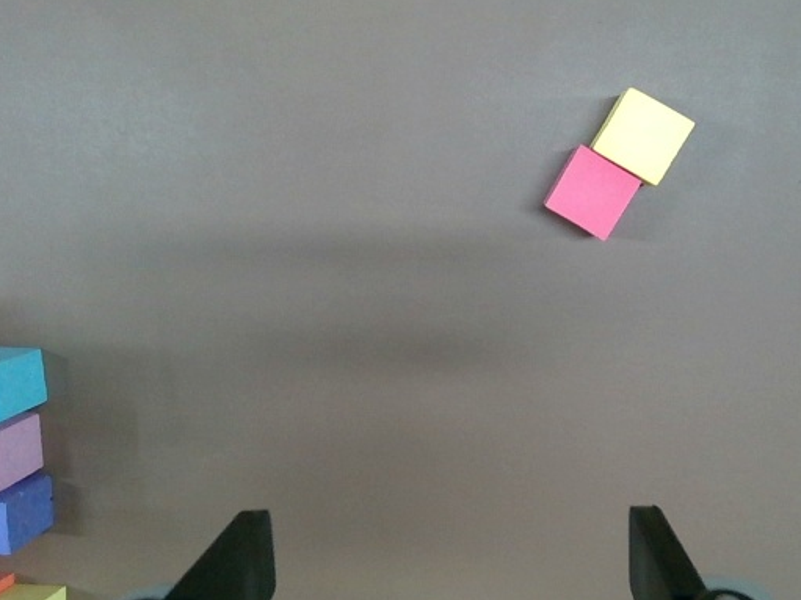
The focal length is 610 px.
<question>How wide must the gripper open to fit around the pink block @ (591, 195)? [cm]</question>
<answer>Roughly 6.1 cm</answer>
